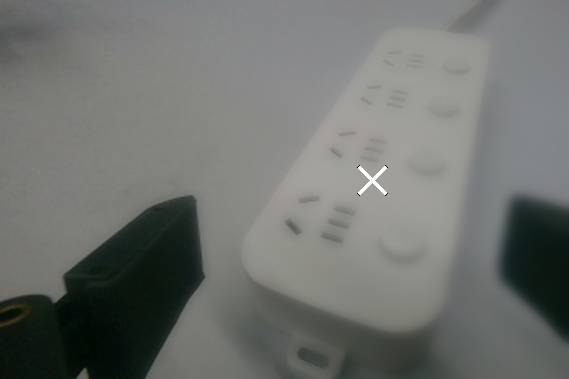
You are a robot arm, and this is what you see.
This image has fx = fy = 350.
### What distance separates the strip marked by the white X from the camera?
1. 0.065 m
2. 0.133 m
2.

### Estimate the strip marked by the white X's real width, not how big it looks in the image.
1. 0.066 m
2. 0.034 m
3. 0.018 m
1.

